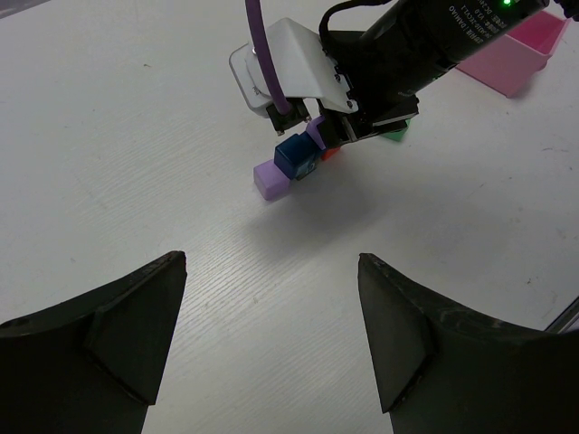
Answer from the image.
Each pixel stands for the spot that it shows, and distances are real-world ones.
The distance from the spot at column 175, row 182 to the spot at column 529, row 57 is 445 mm.
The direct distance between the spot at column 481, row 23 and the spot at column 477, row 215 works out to 267 mm.
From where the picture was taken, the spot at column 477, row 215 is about 411 mm away.
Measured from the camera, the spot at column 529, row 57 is 423 mm away.
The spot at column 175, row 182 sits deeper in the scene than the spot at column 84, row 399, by 322 mm.
